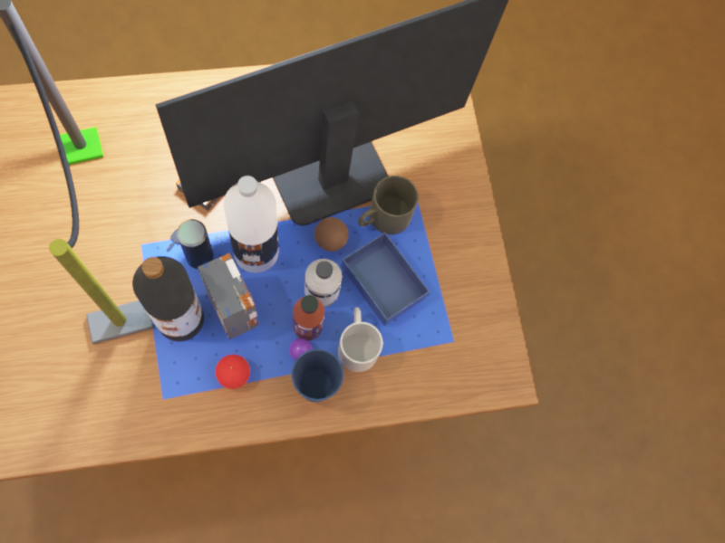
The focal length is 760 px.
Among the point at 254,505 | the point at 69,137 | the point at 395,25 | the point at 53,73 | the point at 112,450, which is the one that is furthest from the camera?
the point at 53,73

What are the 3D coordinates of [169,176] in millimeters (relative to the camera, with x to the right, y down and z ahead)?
(-387, -192, 1533)

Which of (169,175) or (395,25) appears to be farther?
(169,175)

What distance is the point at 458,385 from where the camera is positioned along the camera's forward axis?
4.755ft

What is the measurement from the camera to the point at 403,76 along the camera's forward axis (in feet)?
4.278

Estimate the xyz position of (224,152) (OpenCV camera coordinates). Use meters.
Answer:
(-0.231, -0.199, 1.277)

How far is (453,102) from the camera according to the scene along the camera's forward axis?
149.1 centimetres

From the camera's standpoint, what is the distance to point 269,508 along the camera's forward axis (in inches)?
78.90

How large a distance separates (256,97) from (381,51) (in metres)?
0.210

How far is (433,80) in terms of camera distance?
4.478 feet

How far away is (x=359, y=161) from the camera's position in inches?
61.73

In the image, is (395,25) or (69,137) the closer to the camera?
(395,25)

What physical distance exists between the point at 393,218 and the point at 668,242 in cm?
125.9

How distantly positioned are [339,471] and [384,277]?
768 mm

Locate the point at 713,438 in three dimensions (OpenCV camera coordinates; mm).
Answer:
(997, 475, 2169)

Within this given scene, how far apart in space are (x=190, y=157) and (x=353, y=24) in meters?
1.427

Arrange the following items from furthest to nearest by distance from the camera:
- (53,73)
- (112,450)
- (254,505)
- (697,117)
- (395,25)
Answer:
(697,117), (53,73), (254,505), (112,450), (395,25)

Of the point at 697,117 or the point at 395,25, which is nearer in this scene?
the point at 395,25

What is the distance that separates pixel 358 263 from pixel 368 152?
24.2 centimetres

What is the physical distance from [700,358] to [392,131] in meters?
1.309

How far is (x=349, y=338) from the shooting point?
1.454 metres

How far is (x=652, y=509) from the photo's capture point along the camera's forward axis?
2090mm

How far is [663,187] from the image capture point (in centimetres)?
241.1
